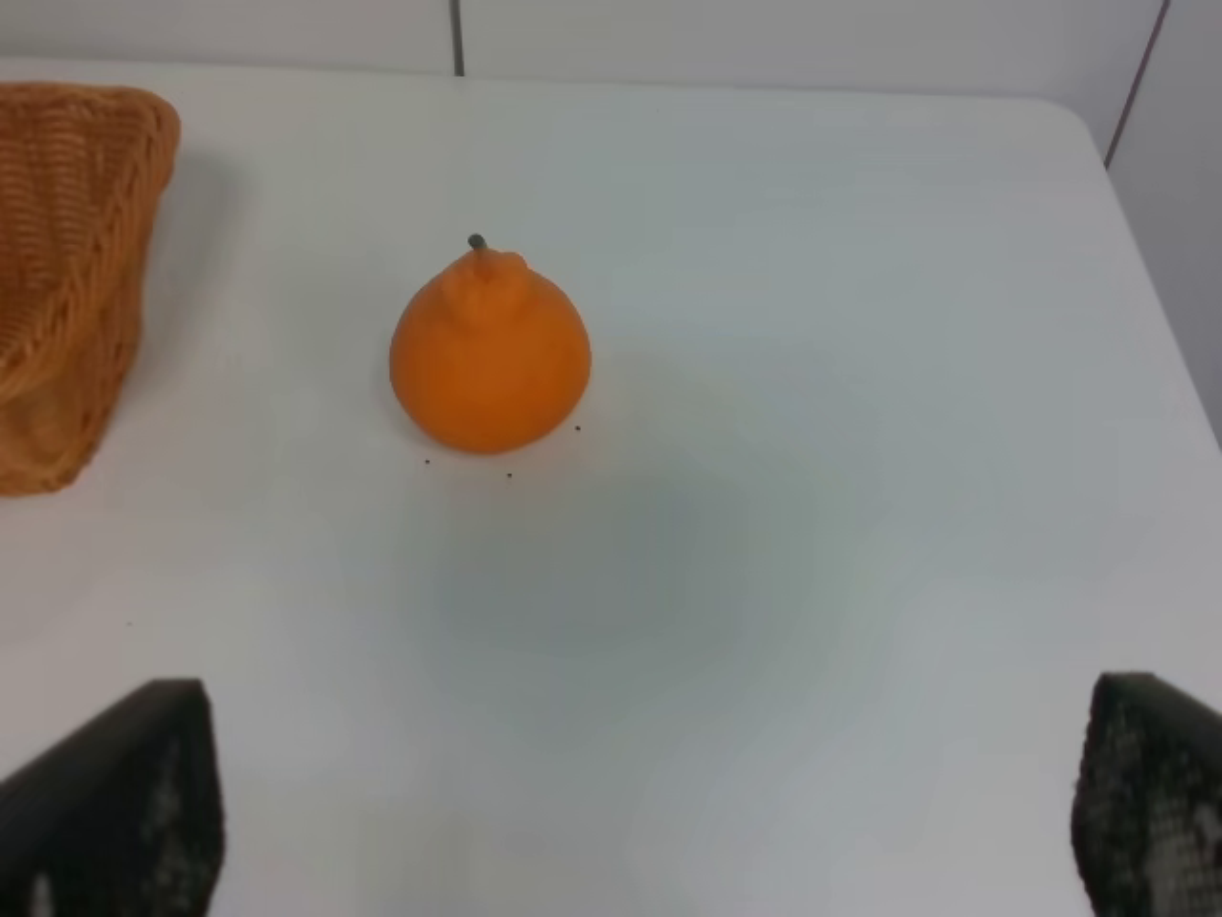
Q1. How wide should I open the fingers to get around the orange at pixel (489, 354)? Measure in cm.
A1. 7.7 cm

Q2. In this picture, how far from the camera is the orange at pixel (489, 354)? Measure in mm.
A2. 445 mm

